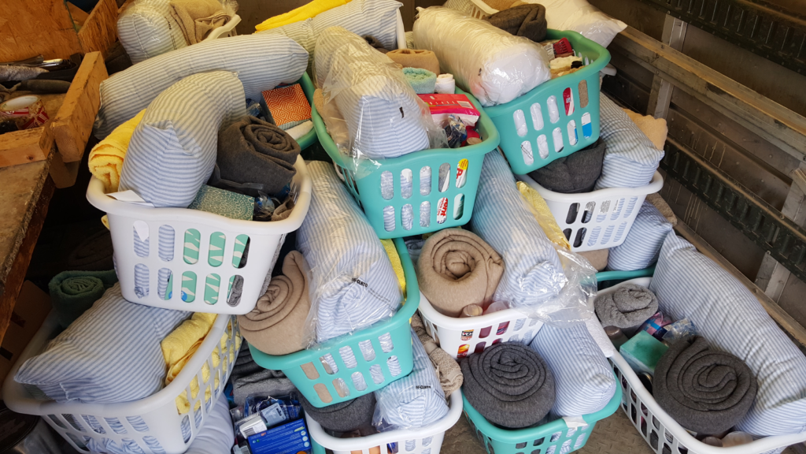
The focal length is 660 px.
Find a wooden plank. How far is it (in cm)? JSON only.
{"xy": [79, 108], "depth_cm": 161.0}
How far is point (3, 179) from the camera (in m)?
1.441
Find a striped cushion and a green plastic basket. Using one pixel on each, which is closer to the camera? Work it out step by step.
Striped cushion: at (194, 59), depth ≈ 180.3 cm
Green plastic basket: at (414, 165), depth ≈ 161.0 cm
Compare the depths: 161.0 < 180.3
Closer: green plastic basket
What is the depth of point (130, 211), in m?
1.360
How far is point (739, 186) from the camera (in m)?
2.018
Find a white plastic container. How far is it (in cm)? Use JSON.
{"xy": [203, 269], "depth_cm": 147.7}
